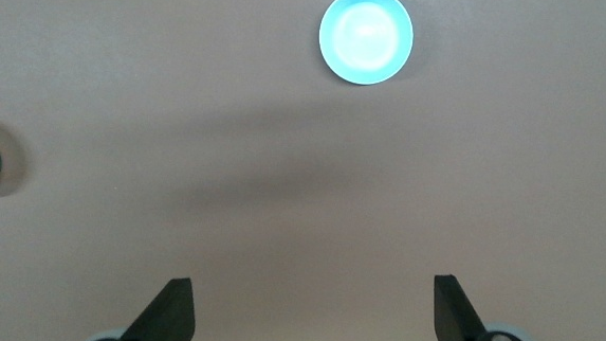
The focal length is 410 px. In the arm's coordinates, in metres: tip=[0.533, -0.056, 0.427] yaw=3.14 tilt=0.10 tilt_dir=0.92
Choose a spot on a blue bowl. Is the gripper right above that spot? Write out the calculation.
Blue bowl: at (365, 27)
Where the gripper would land: (348, 117)
Gap right in the image ≈ 0.025 m
Gap up in the image ≈ 0.126 m
Image right, in the arm's axes = (cos(yaw), sin(yaw)) = (cos(3.14), sin(3.14)) = (-1.000, 0.002)
Image up, in the arm's axes = (-sin(yaw), cos(yaw)) = (-0.002, -1.000)
Move = gap right · image right + gap up · image up = 0.025 · (-1.000, 0.002) + 0.126 · (-0.002, -1.000) = (-0.025, -0.126) m
Target = tip + move = (0.533, -0.056) + (-0.025, -0.126) = (0.508, -0.182) m
Distance to move = √((-0.025)² + (-0.126)²) = 0.128 m
Lined up (within 0.02 m)? 0.128 ≥ 0.02, so no
